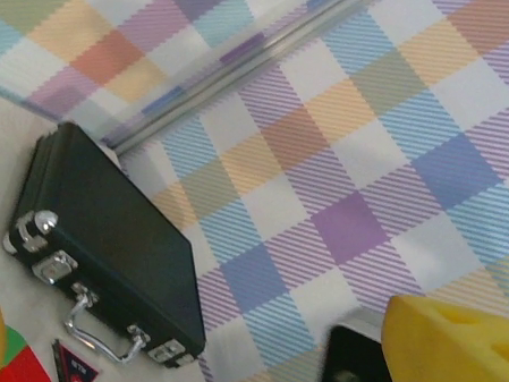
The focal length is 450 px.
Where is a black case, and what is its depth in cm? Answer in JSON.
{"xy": [116, 254], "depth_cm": 49.4}
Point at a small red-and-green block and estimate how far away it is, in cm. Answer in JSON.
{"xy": [19, 379], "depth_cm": 33.6}
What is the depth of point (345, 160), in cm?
73.2
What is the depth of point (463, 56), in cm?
69.7
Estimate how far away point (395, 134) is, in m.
0.711
